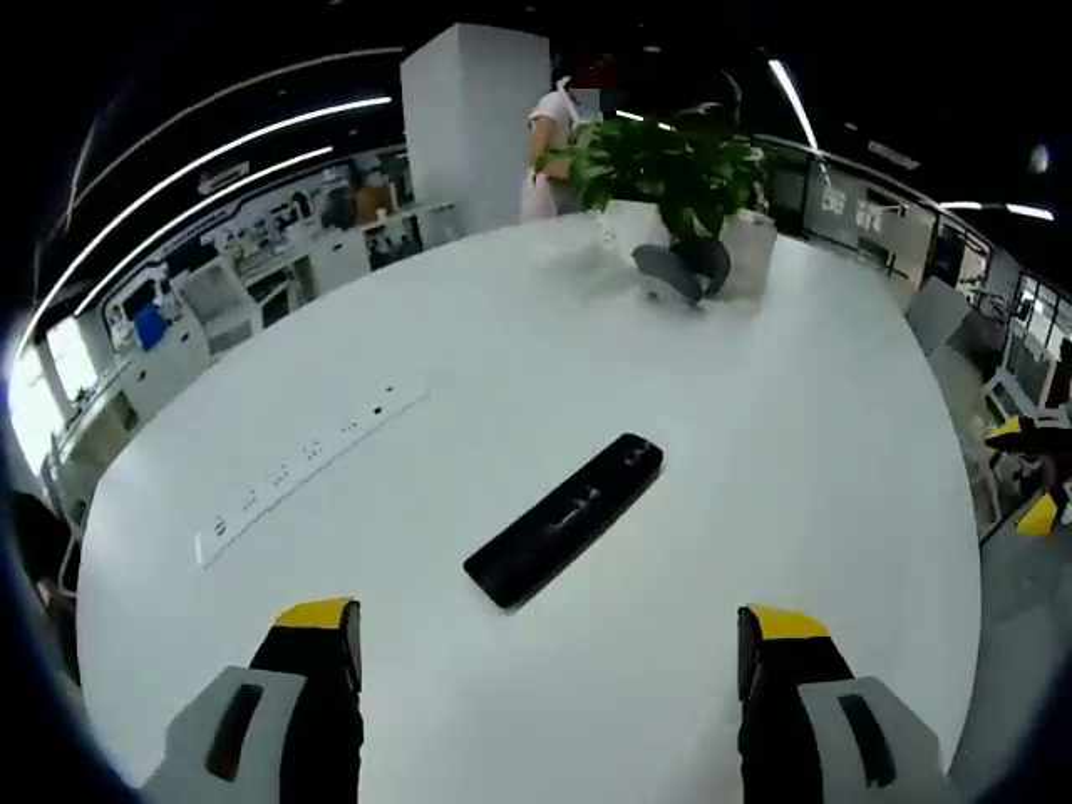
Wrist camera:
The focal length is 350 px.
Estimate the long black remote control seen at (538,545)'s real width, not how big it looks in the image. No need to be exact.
Close to 4 cm.
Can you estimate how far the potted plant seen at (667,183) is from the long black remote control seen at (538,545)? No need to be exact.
About 50 cm, straight-line.
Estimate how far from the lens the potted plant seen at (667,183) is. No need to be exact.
Around 40 cm.
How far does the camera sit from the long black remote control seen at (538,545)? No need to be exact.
The long black remote control seen at (538,545) sits about 19 cm away.
